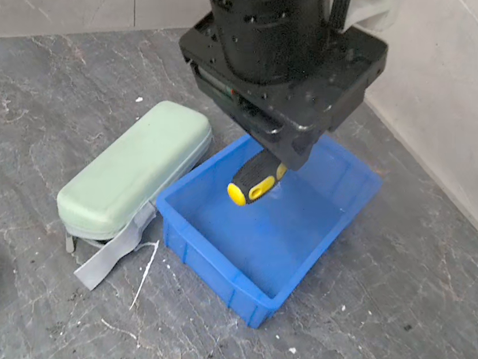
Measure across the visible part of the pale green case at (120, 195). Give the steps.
Physical span ≈ 17.9 cm
Edge pixels: (67, 248), (203, 116)
Span in the image = √((203 − 67)² + (248 − 116)²) = 190 px
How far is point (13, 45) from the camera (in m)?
0.50
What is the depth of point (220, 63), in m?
0.21
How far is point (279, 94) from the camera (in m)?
0.19
